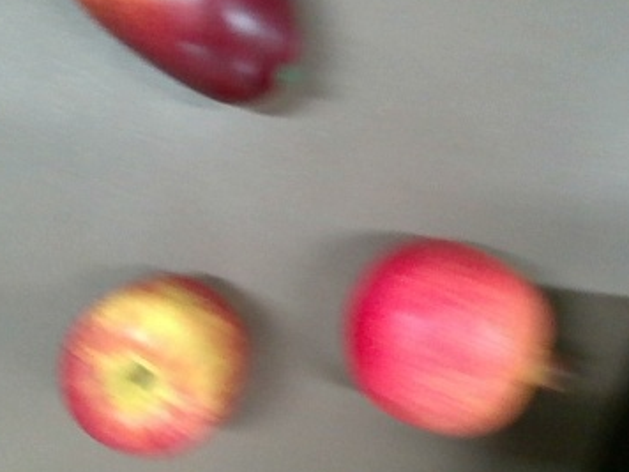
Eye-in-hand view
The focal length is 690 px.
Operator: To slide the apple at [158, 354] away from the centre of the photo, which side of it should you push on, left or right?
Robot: right
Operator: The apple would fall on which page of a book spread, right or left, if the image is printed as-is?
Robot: left
